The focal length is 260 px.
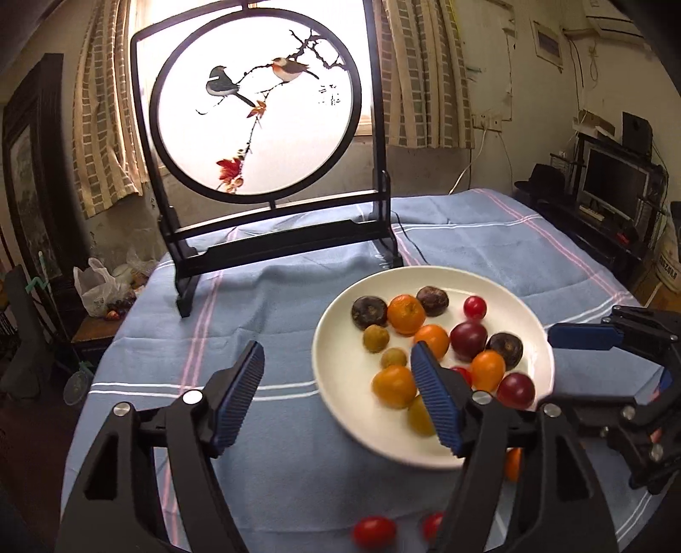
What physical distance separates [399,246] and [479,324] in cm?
25.0

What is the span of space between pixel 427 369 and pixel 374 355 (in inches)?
6.69

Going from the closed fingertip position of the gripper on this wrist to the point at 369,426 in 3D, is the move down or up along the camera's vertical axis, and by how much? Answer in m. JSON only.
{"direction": "down", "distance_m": 0.085}

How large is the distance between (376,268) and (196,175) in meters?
0.307

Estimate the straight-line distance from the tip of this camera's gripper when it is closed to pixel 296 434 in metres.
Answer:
0.131

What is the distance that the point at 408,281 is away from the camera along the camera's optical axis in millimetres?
334

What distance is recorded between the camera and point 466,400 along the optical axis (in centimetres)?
7.4

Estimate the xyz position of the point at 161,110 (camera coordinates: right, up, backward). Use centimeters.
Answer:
(-23.5, 22.6, -23.5)

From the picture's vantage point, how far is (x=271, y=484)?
6.36 inches

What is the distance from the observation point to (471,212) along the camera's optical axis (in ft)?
1.817

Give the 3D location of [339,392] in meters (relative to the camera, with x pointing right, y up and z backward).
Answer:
(0.002, -0.099, -0.216)

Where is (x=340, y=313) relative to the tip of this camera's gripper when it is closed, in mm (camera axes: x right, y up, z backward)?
(5, -3, -161)

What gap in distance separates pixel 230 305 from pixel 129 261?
3.176 ft

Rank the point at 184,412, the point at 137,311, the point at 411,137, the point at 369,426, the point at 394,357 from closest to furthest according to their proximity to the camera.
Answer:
the point at 184,412, the point at 369,426, the point at 394,357, the point at 137,311, the point at 411,137

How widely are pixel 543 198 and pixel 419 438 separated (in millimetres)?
1270

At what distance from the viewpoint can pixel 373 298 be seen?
0.980ft

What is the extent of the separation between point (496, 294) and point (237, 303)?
352mm

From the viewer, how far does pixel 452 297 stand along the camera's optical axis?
0.317 m

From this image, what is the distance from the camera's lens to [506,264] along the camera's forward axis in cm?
38.0

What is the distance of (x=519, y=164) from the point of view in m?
1.029

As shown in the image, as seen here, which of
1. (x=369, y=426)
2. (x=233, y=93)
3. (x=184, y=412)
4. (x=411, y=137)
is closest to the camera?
(x=184, y=412)

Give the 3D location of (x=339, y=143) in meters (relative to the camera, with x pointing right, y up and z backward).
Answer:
(0.003, 0.197, -0.343)

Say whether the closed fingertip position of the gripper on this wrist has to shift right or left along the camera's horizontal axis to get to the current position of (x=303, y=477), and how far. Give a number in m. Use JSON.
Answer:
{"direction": "left", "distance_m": 0.027}

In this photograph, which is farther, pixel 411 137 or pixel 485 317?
pixel 411 137

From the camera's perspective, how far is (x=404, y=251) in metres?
0.441

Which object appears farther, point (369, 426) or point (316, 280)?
point (316, 280)
